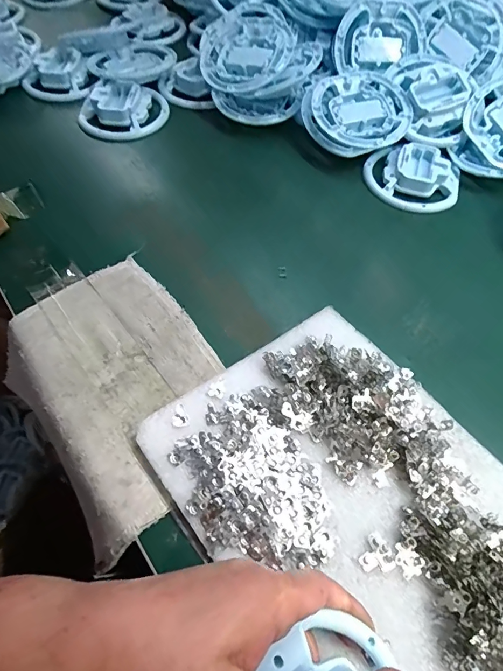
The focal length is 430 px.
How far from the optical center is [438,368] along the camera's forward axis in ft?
1.13

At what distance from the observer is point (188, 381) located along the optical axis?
0.32m

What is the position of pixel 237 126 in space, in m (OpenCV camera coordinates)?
(-0.017, -0.255, 0.522)

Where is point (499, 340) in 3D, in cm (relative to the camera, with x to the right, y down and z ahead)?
(20.7, 0.4, 35.7)

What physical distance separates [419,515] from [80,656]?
198mm

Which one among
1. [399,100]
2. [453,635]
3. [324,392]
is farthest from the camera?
[399,100]

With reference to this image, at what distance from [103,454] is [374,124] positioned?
43.0cm

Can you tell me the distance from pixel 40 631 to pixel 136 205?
1.622 ft

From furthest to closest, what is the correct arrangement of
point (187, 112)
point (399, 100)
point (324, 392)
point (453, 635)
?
point (187, 112), point (399, 100), point (324, 392), point (453, 635)

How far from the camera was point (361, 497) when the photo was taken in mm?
278

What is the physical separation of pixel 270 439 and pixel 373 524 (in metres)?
0.08

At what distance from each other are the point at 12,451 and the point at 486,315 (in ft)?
2.73

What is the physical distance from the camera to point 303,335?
13.42 inches

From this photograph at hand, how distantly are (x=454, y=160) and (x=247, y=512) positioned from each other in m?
0.42

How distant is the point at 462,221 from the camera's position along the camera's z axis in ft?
1.40

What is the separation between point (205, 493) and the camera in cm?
27.0

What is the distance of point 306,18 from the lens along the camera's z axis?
54.2 cm

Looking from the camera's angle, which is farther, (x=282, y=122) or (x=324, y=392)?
(x=282, y=122)

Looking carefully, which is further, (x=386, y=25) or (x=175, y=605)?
(x=386, y=25)

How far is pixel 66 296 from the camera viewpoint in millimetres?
367

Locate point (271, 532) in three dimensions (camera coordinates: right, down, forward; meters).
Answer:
(0.012, 0.119, 0.260)

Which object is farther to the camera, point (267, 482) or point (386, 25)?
point (386, 25)

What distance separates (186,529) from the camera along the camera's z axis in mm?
268
